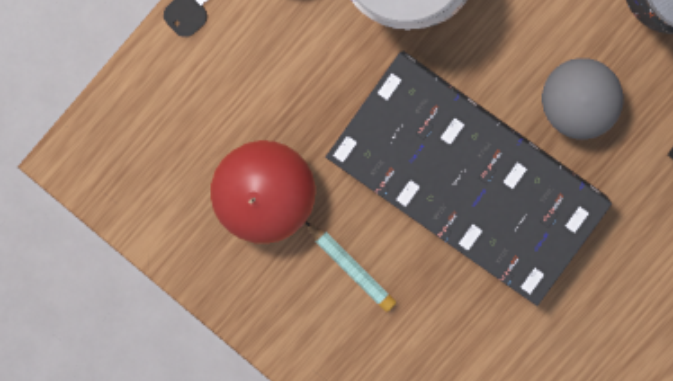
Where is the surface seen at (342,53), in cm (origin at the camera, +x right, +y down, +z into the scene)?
(0.4, -9.9, 83.6)

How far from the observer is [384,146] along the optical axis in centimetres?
80.4

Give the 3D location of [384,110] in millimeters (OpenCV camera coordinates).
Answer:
(33, -55, 800)

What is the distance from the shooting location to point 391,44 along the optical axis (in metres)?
0.83

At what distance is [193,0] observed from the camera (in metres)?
0.84

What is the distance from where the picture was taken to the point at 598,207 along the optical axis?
79.0 cm

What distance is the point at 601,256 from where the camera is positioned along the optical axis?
833mm

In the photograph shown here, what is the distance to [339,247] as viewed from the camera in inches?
33.46

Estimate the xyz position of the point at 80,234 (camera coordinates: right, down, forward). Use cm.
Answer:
(-34.6, 5.8, 166.2)

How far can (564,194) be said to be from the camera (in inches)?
31.19

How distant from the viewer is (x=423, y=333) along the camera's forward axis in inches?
33.79

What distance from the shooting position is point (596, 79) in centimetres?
76.4
